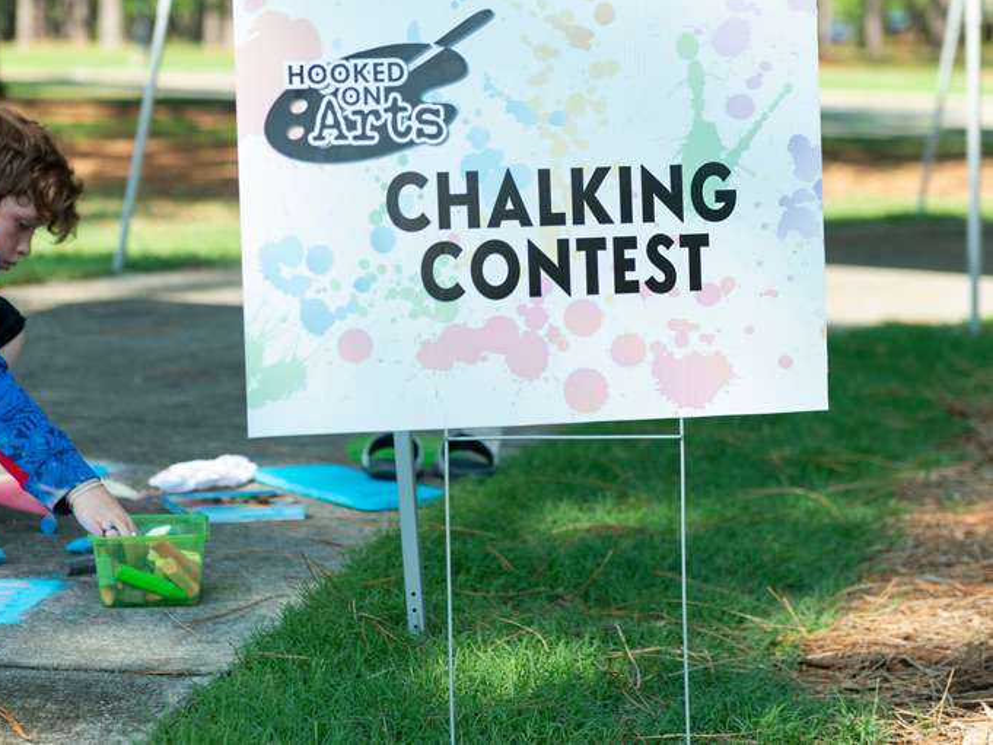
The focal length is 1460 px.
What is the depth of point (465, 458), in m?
4.543
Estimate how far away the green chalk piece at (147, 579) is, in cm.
319.4
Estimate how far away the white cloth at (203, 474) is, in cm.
423.8
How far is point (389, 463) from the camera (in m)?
4.512
